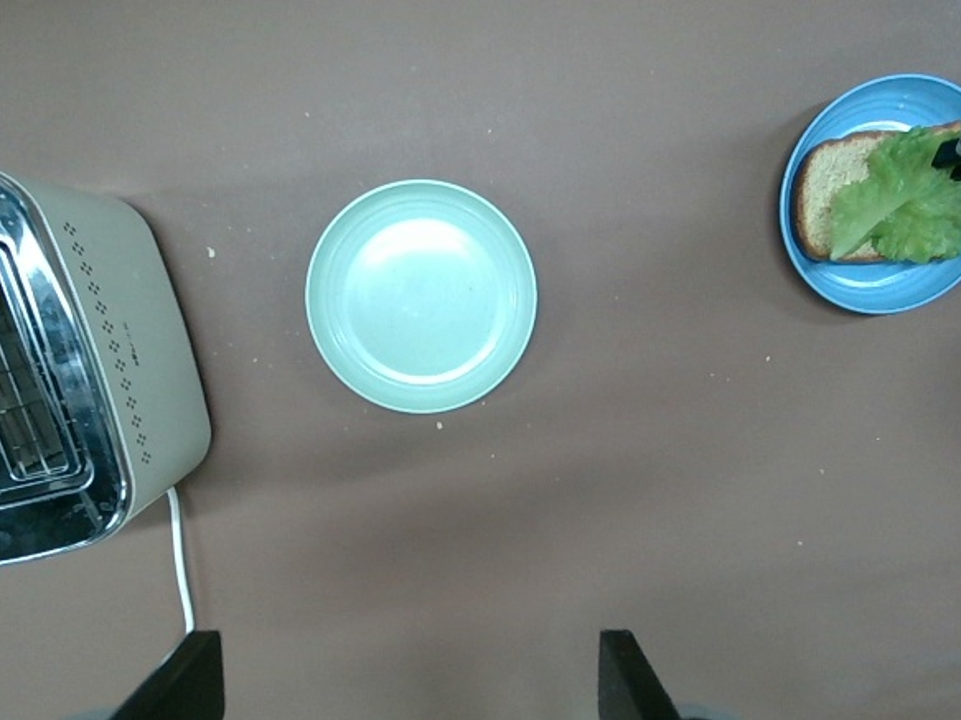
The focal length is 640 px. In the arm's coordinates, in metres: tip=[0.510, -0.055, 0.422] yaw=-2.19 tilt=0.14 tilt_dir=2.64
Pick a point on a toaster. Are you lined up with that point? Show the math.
Toaster: pixel (46, 292)
Going straight down, the gripper lands at: (434, 367)
Error right in the image ≈ -0.231 m
Error up in the image ≈ 0.082 m
Image right, in the arm's axes = (cos(yaw), sin(yaw)) = (cos(-2.19), sin(-2.19)) = (-0.580, -0.814)
Image up, in the arm's axes = (-sin(yaw), cos(yaw)) = (0.814, -0.580)
Move = error right × image right + error up × image up = -0.231 × (-0.580, -0.814) + 0.082 × (0.814, -0.580) = (0.201, 0.140) m
Goal = tip + move = (0.510, -0.055) + (0.201, 0.140) = (0.711, 0.085) m
Length of the move = √(0.201² + 0.140²) = 0.245 m
Lined up (within 0.02 m)? 0.245 ≥ 0.02, so no
